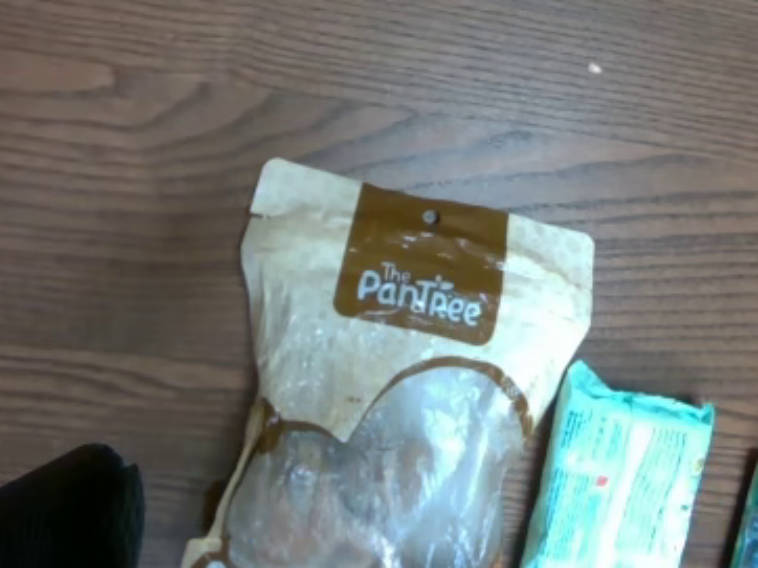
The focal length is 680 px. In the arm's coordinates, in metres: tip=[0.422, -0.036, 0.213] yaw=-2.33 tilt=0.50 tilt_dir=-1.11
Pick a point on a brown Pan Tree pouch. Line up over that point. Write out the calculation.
Brown Pan Tree pouch: at (419, 294)
Where the gripper would land: (373, 334)
Offset right in the picture ≈ 0.020 m
Offset up in the picture ≈ 0.016 m
Picture right, in the arm's axes = (cos(yaw), sin(yaw)) = (cos(-2.33), sin(-2.33)) = (-0.688, -0.725)
Picture up, in the arm's axes = (-sin(yaw), cos(yaw)) = (0.725, -0.688)
Move = offset right × picture right + offset up × picture up = 0.020 × (-0.688, -0.725) + 0.016 × (0.725, -0.688) = (-0.002, -0.026) m
Target = tip + move = (0.422, -0.036) + (-0.002, -0.026) = (0.420, -0.062) m
Distance to move = √((-0.002)² + (-0.026)²) = 0.026 m
Lined up to begin with (within 0.02 m)? 0.026 ≥ 0.02, so no
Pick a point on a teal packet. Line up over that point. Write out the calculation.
Teal packet: at (610, 520)
Where the gripper would land: (373, 334)
Offset right in the picture ≈ 0.109 m
Offset up in the picture ≈ -0.087 m
Picture right, in the arm's axes = (cos(yaw), sin(yaw)) = (cos(-2.33), sin(-2.33)) = (-0.688, -0.725)
Picture up, in the arm's axes = (-sin(yaw), cos(yaw)) = (0.725, -0.688)
Move = offset right × picture right + offset up × picture up = 0.109 × (-0.688, -0.725) + (-0.087) × (0.725, -0.688) = (-0.138, -0.019) m
Target = tip + move = (0.422, -0.036) + (-0.138, -0.019) = (0.284, -0.055) m
Distance to move = √((-0.138)² + (-0.019)²) = 0.139 m
Lined up to begin with (within 0.02 m)? 0.139 ≥ 0.02, so no
